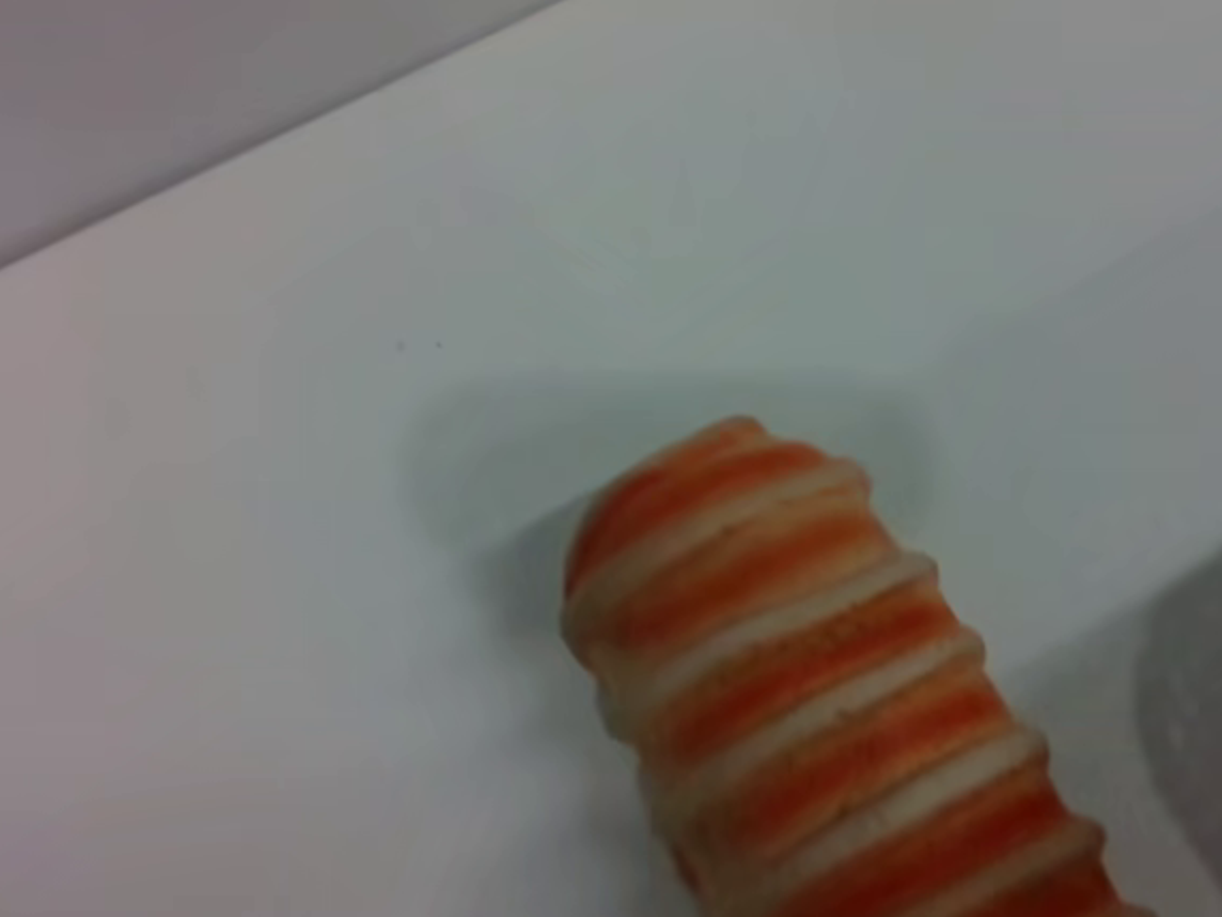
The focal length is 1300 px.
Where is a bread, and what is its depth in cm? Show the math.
Position in the image: (862, 819)
Edges: (675, 858), (981, 666)
Size in the image = sqrt((981 - 675)^2 + (858 - 666)^2) = 361 px
Physical size: about 6.0 cm
Depth = focal length * physical size / size in the image = 1300 * 6.0 / 361 = 21.6 cm
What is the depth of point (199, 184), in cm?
30.6
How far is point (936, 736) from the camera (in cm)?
20.5
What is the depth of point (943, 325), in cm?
27.6
